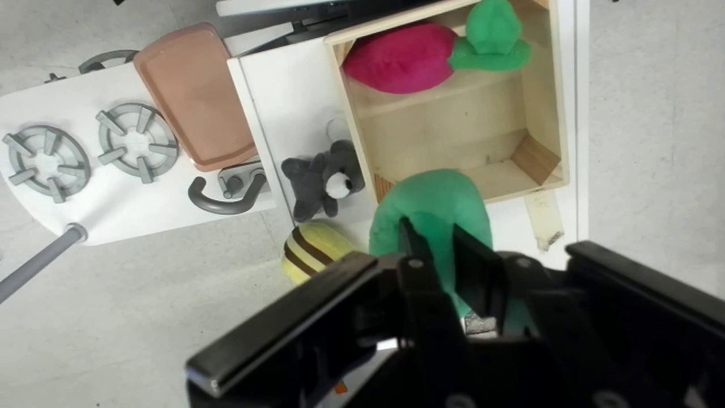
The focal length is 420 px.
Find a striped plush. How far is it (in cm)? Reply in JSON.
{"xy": [311, 249], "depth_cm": 31.8}
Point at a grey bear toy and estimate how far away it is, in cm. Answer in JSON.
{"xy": [322, 182], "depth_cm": 31.7}
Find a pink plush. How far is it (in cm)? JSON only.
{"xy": [402, 59], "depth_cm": 25.9}
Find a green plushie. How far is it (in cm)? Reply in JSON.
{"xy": [430, 195], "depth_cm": 17.0}
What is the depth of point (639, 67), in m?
1.103
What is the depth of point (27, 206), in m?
0.785
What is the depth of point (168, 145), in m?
0.728
